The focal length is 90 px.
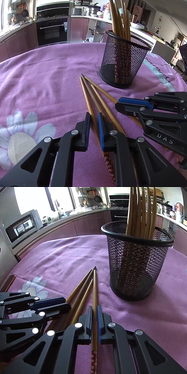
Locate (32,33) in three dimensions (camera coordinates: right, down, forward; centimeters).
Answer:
(-133.7, -132.6, 125.3)

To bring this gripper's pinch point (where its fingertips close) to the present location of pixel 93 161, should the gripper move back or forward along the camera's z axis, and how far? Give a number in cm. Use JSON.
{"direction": "back", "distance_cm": 4.5}

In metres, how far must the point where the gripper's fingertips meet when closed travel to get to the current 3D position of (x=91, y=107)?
0.014

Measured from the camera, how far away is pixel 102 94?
0.510 feet

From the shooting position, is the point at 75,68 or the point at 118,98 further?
the point at 75,68

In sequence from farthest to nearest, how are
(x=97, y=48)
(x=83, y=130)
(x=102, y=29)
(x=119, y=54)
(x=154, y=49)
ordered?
(x=102, y=29), (x=154, y=49), (x=97, y=48), (x=119, y=54), (x=83, y=130)

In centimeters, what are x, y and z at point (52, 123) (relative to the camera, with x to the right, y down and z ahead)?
(-5.7, 4.2, 11.0)

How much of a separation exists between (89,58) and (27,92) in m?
0.172

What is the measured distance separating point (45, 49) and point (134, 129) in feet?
0.989

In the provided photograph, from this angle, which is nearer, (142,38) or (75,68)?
(75,68)

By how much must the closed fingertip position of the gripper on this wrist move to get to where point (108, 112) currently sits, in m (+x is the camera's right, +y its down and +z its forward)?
(0.023, -0.005, 0.000)

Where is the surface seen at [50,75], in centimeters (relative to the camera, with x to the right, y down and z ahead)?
(-8.8, -3.7, 16.6)

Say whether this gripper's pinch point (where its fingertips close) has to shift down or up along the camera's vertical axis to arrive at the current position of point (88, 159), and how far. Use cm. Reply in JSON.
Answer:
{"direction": "down", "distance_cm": 4.7}

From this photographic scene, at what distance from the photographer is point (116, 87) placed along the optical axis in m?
0.170

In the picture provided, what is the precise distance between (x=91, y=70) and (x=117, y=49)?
84 mm

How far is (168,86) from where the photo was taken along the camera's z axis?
209mm

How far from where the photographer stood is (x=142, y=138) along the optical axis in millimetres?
63

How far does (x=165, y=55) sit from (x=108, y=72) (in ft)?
2.976

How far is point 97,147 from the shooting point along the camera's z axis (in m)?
0.098

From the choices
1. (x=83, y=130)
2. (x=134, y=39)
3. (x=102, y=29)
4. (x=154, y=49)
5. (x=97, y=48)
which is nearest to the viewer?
(x=83, y=130)

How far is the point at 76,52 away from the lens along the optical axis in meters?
0.235

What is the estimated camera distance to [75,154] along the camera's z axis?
8.9 cm

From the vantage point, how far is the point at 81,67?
19.5cm

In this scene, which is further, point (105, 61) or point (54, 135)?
point (105, 61)

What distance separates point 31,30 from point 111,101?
2.155m

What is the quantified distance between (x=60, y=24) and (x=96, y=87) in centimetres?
214.0

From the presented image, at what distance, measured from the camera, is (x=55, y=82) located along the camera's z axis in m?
0.157
